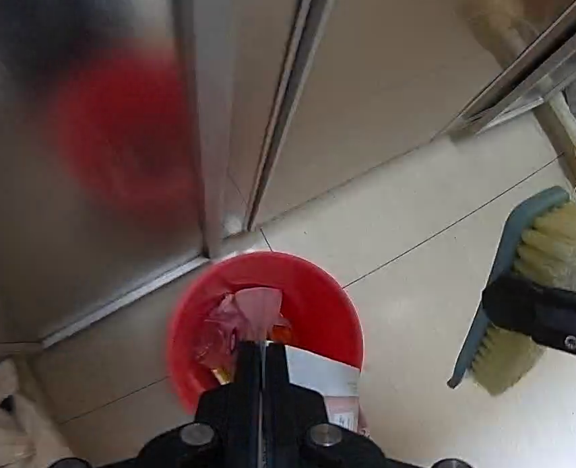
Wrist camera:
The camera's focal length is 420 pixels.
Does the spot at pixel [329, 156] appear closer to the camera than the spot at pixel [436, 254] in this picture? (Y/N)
Y.

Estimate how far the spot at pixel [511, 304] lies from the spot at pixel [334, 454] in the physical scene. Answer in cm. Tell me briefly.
roughly 7.3 cm

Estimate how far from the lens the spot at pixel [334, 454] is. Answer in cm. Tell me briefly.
Approximately 7.1 cm.

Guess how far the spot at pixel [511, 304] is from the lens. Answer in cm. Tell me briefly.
It's 11.0 cm away.

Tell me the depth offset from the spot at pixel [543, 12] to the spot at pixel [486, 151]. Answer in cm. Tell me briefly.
The spot at pixel [486, 151] is farther by 47.0 cm.

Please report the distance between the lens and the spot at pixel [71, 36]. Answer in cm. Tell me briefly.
11.4 cm or so.

